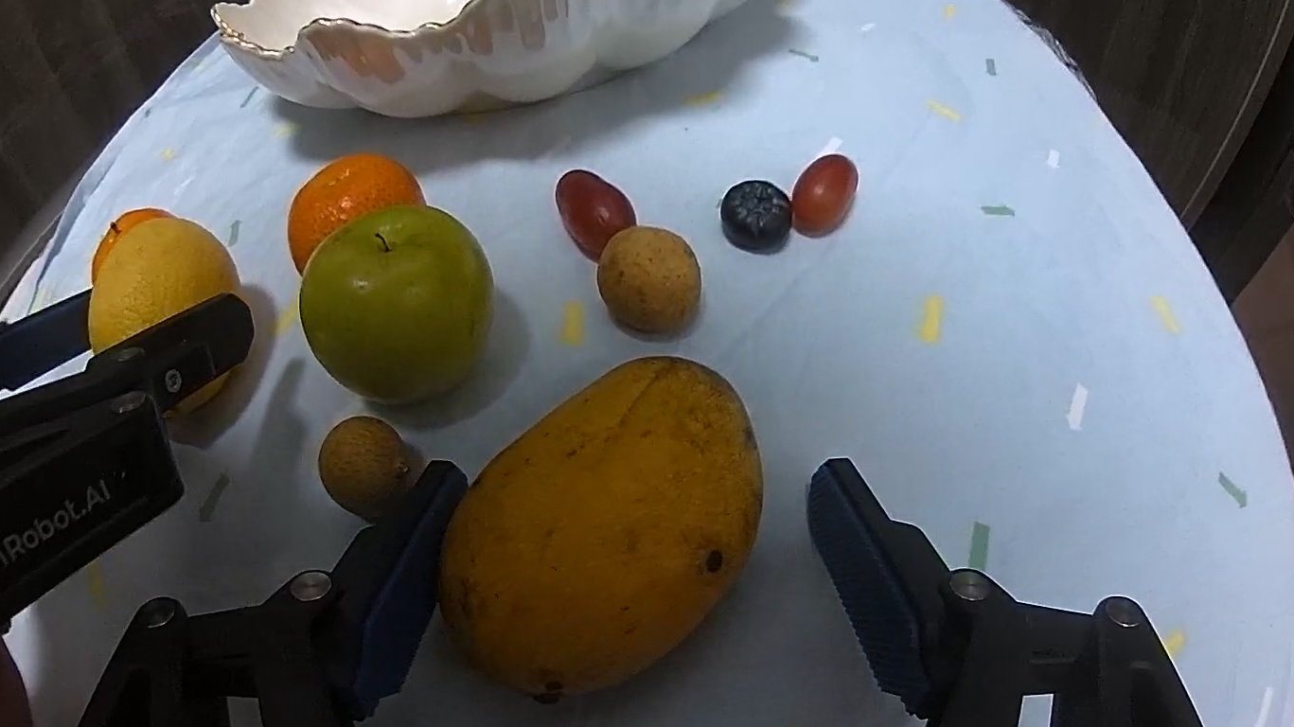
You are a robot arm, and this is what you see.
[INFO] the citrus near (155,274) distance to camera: 0.117 m.
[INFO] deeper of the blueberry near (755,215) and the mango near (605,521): The blueberry.
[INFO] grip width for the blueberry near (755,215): 0.020 m.
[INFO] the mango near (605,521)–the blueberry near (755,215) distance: 0.102 m.
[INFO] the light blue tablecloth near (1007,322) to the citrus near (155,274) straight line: 0.236 m.
